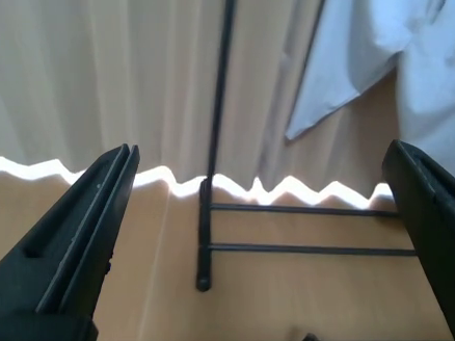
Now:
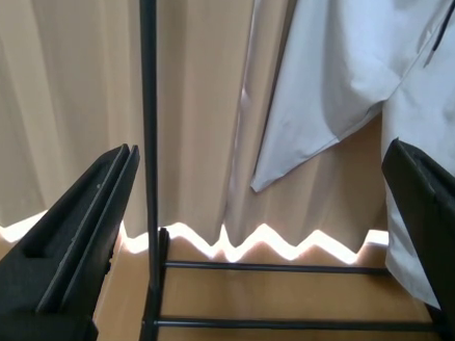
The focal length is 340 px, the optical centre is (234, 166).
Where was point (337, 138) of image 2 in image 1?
[358, 92]
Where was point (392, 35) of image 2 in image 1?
[406, 2]
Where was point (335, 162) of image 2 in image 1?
[354, 115]
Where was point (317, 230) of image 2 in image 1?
[335, 181]
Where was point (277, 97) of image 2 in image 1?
[313, 56]
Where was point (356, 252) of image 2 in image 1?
[368, 199]
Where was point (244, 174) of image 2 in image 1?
[280, 127]
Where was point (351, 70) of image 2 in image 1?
[375, 29]
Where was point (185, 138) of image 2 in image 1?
[231, 96]
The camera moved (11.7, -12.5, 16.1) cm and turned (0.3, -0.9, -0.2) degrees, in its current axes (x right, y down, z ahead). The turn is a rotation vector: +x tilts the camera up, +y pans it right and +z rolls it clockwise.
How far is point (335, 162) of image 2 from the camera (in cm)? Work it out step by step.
Same point in image 1: (354, 115)
Lens distortion: small
Without the rotation = (354, 115) rotated by (-0.3, 0.9, 0.2) degrees = (360, 117)
Disparity in y = 117 - 162 = -45 px
Pixels from centre = 117 - 166 = -49 px
Depth = (focal length * move down - pixels from centre * move ahead) / disparity = (340 * (-12.5) - (-49) * 16.1) / (-45) = (-4250 - (-788.9)) / (-45) = -3461.1 / (-45) = 76.9 cm
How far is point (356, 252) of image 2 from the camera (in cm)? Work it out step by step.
Same point in image 1: (368, 199)
Lens distortion: small
Without the rotation = (368, 199) rotated by (-0.3, 0.9, 0.2) degrees = (374, 201)
Disparity in y = 201 - 252 = -51 px
Pixels from centre = 201 - 166 = 35 px
Depth = (focal length * move down - pixels from centre * move ahead) / disparity = (340 * (-12.5) - 35 * 16.1) / (-51) = (-4250 - 563.5) / (-51) = -4813.5 / (-51) = 94.4 cm
